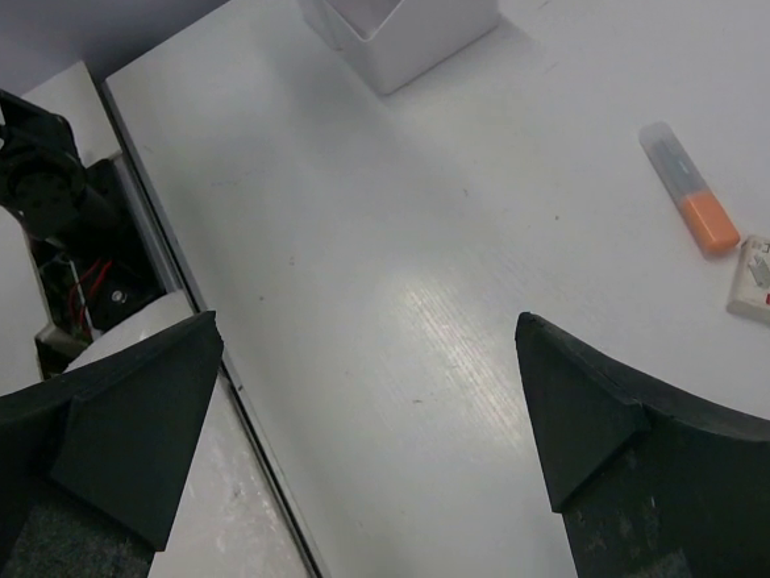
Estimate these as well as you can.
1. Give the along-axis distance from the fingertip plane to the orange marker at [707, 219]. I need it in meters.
0.173
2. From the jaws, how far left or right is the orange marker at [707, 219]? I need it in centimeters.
right: 23.0
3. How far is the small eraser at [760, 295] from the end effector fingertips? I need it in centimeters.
30.6
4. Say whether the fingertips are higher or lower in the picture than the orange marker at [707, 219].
lower
